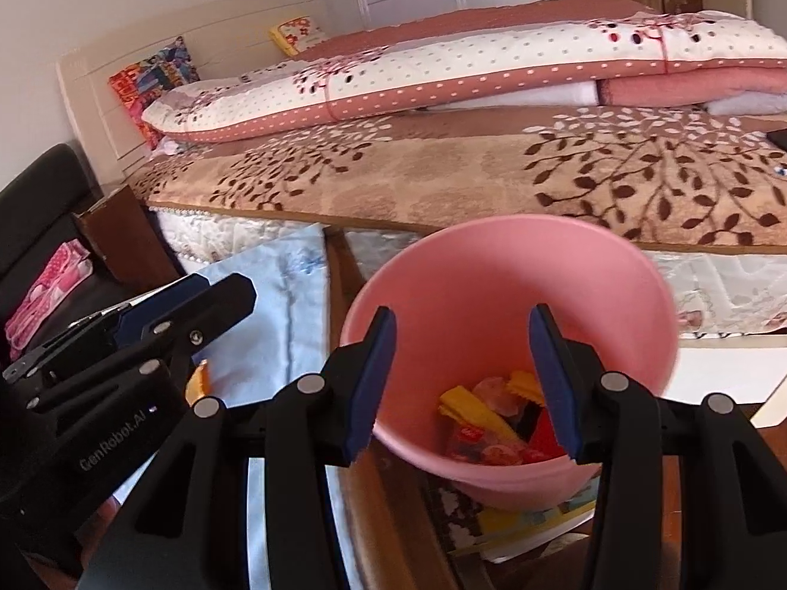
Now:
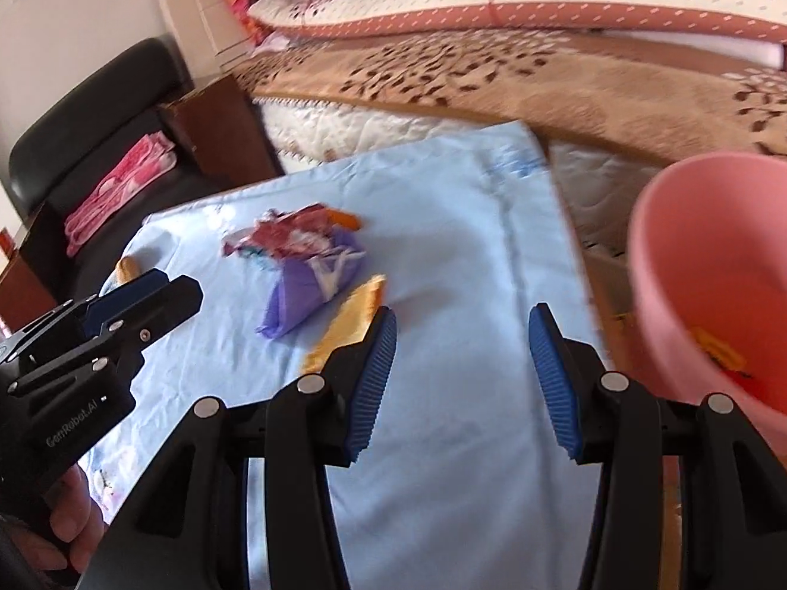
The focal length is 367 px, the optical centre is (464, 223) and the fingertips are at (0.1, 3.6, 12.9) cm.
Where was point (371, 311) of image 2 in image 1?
[202, 386]
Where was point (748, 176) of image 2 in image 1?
[497, 237]
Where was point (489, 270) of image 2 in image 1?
[276, 350]
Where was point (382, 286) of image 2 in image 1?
[206, 368]
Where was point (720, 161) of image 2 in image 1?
[463, 231]
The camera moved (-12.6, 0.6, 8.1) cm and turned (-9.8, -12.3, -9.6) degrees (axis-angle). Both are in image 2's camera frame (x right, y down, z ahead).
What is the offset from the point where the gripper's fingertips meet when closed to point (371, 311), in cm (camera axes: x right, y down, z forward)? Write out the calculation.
Same point in image 1: (202, 386)
Lens distortion: too large to triangulate
Estimated depth ≈ 20.4 cm
Right of the camera ≈ -5.4 cm
Down from the camera ≈ 5.1 cm
From the fingertips = (right, down, depth) - fingertips = (-5.4, 5.1, 20.4) - (0.1, 3.6, 12.9) = (-5.5, 1.5, 7.5) cm
Between the fingers? no
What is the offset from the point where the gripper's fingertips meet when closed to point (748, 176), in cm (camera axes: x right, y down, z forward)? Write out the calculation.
Same point in image 1: (497, 237)
Lens distortion: too large to triangulate
Estimated depth ≈ 22.5 cm
Right of the camera ≈ 22.5 cm
Down from the camera ≈ -3.7 cm
From the fingertips = (right, down, depth) - fingertips = (22.5, -3.7, 22.5) - (0.1, 3.6, 12.9) = (22.4, -7.3, 9.6) cm
Between the fingers? no
